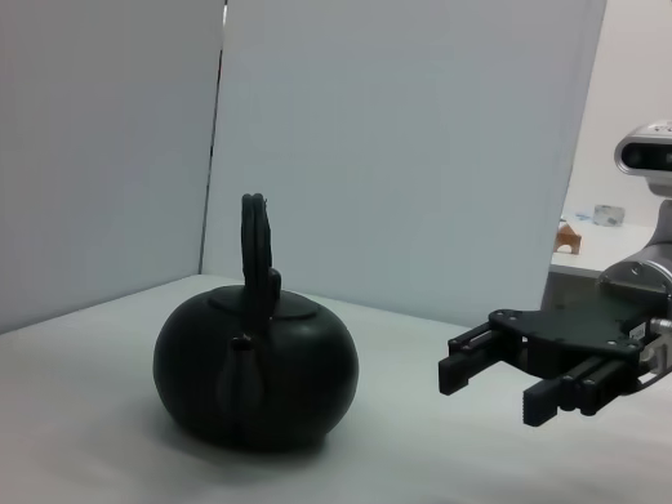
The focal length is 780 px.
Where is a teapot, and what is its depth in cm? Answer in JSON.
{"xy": [254, 365], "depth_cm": 43.0}
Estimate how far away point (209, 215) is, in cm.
95.4
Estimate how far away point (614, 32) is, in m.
2.057
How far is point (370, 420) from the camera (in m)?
0.564
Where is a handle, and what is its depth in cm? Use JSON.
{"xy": [261, 252], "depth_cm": 48.0}
